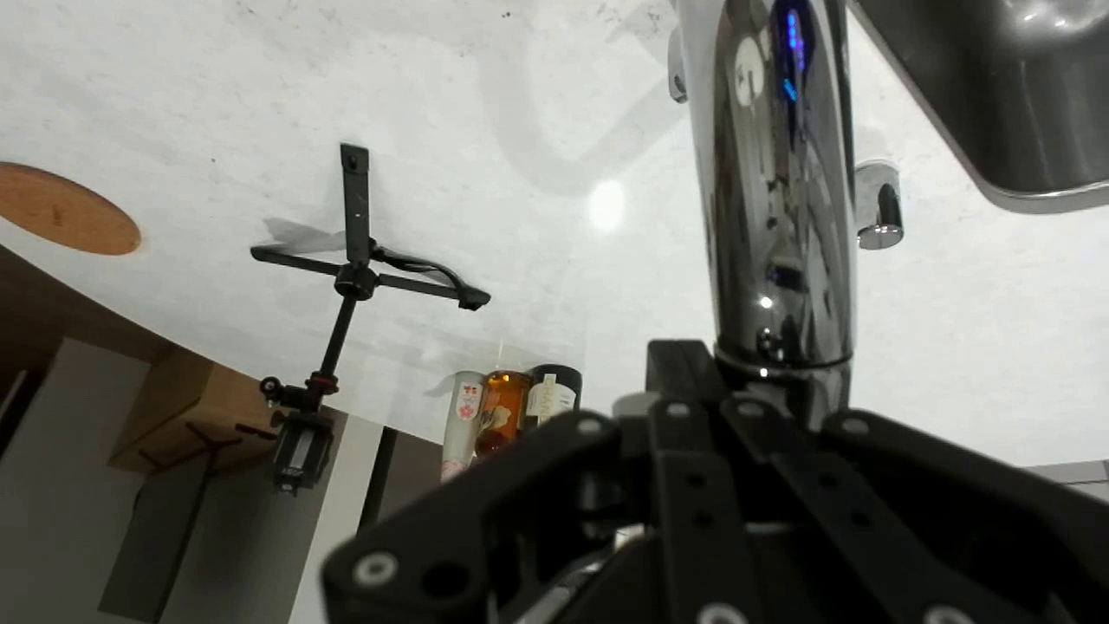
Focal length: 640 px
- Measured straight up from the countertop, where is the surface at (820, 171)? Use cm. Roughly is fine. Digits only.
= 29
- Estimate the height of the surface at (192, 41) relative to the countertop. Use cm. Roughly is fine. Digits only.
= 0
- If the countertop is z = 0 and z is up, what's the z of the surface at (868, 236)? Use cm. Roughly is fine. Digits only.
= 6
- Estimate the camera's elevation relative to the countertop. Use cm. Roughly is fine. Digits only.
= 41
